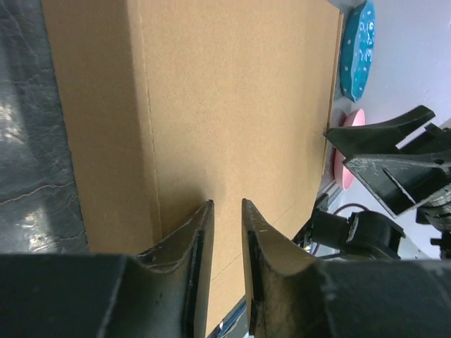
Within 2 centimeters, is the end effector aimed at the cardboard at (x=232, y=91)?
no
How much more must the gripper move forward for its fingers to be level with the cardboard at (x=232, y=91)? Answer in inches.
1.8
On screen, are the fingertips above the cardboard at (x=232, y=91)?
no
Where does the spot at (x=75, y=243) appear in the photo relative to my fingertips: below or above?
below
